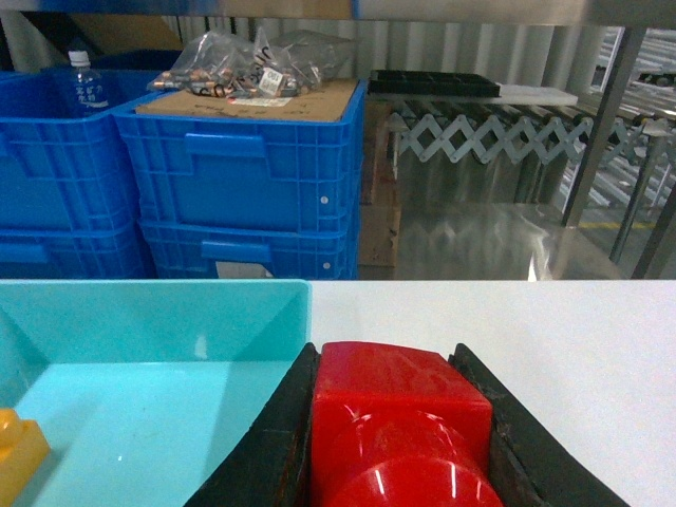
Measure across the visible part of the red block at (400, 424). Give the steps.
Actual span ≈ 3.1 cm
Edge pixels: (312, 424), (490, 424)
Span in pixels = 490 − 312 = 178 px
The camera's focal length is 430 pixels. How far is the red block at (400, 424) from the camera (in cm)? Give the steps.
Distance from the camera = focal length × actual span ÷ span in pixels = 430 × 3.1 ÷ 178 = 7.5 cm
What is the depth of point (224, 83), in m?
0.730
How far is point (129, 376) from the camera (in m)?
0.429
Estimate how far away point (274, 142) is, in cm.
55.3
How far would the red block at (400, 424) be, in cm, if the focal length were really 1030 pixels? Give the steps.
Distance from the camera = focal length × actual span ÷ span in pixels = 1030 × 3.1 ÷ 178 = 17.9 cm
